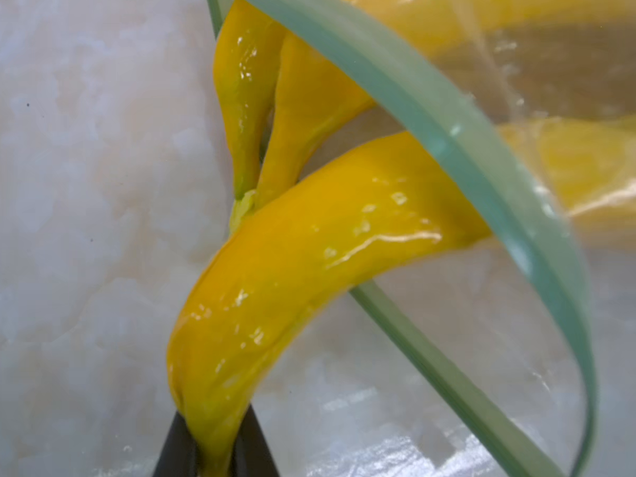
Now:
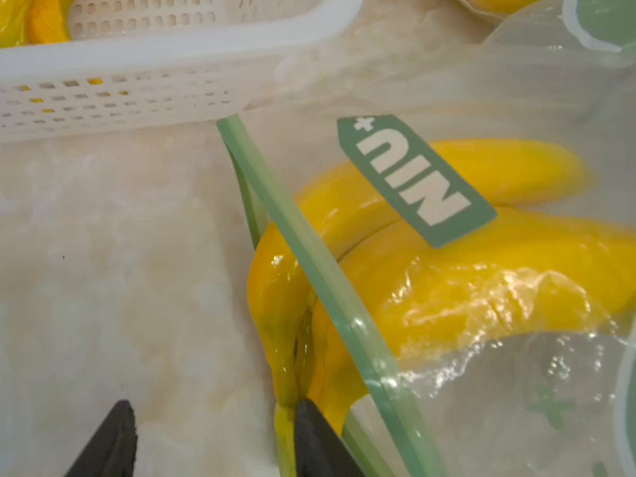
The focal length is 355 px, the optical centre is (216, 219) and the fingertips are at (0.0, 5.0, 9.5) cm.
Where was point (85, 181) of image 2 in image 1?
[53, 23]
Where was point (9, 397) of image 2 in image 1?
out of view
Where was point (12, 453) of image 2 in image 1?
out of view
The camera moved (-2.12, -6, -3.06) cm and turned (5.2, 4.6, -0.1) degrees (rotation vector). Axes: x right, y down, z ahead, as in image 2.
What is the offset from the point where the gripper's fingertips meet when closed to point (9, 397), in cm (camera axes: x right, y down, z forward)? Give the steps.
Match in image 1: out of view, so can't triangulate
Depth by eye ≈ 18.8 cm
Right of the camera ≈ -11.0 cm
Down from the camera ≈ 8.9 cm
From the fingertips = (right, down, depth) − fingertips = (-11.0, 8.9, 18.8) − (0.0, 5.0, 9.5) = (-11.0, 3.9, 9.3) cm
Between the fingers? no
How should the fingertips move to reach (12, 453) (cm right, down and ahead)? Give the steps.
Match in image 1: out of view, so can't triangulate
Depth by eye ≈ 18.1 cm
Right of the camera ≈ -10.4 cm
Down from the camera ≈ 11.2 cm
From the fingertips = (right, down, depth) − fingertips = (-10.4, 11.2, 18.1) − (0.0, 5.0, 9.5) = (-10.4, 6.2, 8.6) cm
Between the fingers? no
